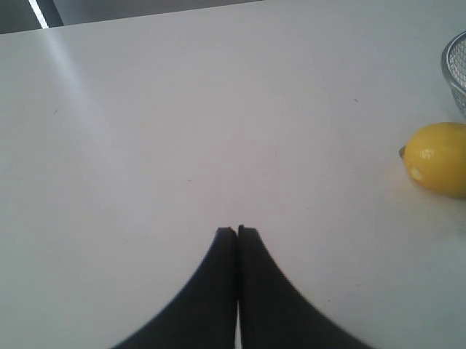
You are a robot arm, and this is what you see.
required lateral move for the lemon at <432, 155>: right
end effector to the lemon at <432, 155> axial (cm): 14.6
